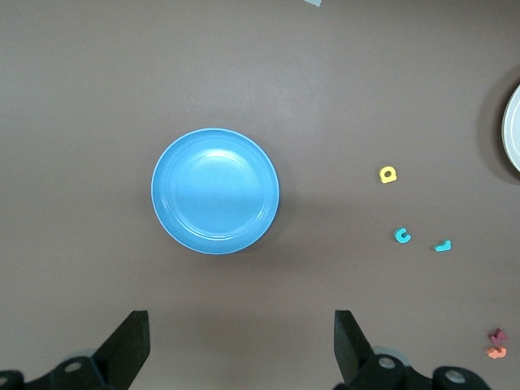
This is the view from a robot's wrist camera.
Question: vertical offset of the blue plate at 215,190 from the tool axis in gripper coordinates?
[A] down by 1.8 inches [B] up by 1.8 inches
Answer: B

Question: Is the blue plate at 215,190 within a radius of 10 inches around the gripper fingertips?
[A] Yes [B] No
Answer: B

